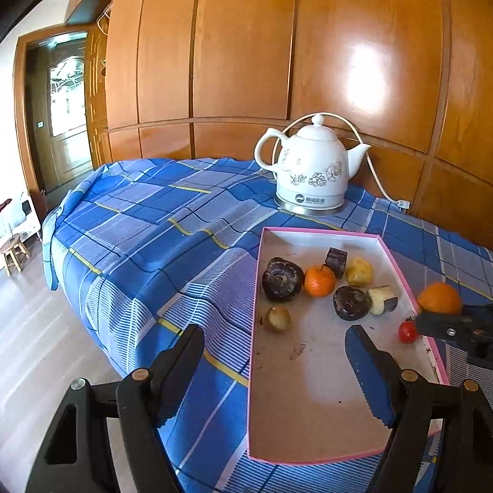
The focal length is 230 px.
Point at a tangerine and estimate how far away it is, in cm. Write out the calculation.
Pixel: (321, 280)
Endpoints: (304, 280), (335, 280)
Span in pixels = 335 − 304 = 31 px
Real span ≈ 3.7 cm
Distance from the camera = focal length × real span / span in pixels = 230 × 3.7 / 31 = 27.5 cm
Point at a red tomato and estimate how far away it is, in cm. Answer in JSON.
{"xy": [407, 331], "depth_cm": 22.0}
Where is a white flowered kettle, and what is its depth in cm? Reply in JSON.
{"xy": [314, 167], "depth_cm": 39.7}
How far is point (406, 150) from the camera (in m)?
0.458
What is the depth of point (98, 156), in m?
1.750
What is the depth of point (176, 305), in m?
0.261
